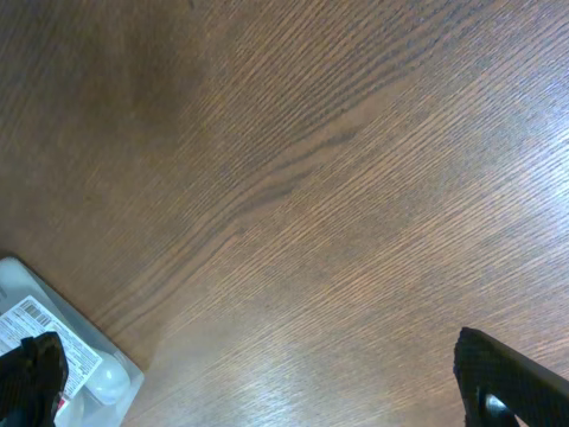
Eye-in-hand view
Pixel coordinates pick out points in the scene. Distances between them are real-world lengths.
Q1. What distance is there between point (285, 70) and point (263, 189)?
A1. 74 millimetres

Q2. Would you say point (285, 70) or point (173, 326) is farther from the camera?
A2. Point (173, 326)

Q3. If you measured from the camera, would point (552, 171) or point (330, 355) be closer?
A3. Point (552, 171)

